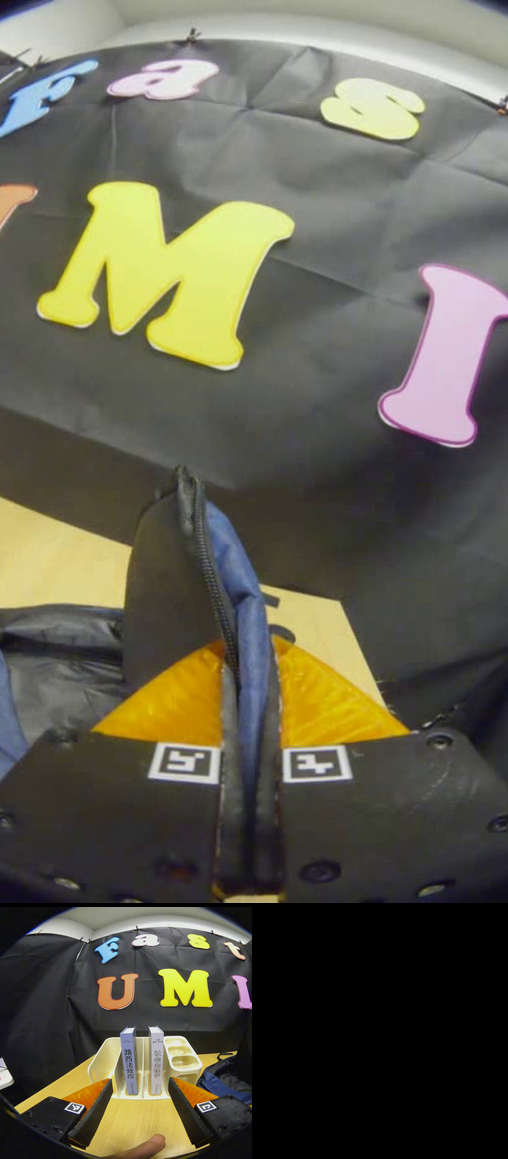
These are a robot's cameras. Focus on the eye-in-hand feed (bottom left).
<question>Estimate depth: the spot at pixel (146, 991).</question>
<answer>Approximately 25.8 inches.</answer>
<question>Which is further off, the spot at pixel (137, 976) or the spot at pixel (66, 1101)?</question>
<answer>The spot at pixel (137, 976).</answer>
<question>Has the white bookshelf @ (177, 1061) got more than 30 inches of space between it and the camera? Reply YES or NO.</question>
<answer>NO.</answer>
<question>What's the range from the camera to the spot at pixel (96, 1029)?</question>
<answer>Approximately 30.6 inches.</answer>
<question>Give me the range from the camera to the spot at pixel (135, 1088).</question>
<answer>Approximately 12.9 inches.</answer>
